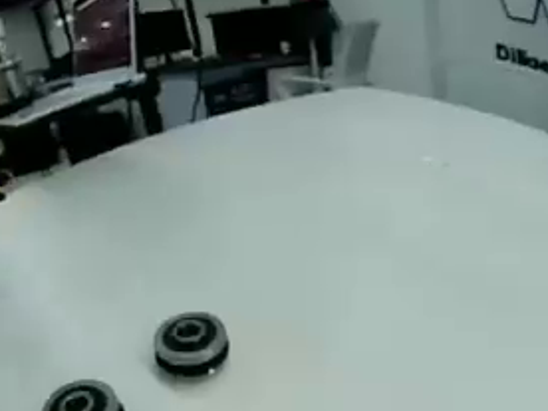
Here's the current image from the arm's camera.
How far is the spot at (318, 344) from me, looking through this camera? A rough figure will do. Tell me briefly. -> It's 0.25 meters away.
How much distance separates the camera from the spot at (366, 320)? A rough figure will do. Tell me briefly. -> The depth is 0.27 meters.
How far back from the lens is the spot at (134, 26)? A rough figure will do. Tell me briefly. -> 0.70 meters or so.
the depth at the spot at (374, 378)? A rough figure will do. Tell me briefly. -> I'd say 0.22 meters.
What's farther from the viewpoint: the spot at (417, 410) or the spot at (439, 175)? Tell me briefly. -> Farther: the spot at (439, 175)
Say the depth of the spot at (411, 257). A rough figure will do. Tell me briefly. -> It's about 0.35 meters away.
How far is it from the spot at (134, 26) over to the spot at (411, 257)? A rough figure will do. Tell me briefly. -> Somewhere around 0.62 meters.
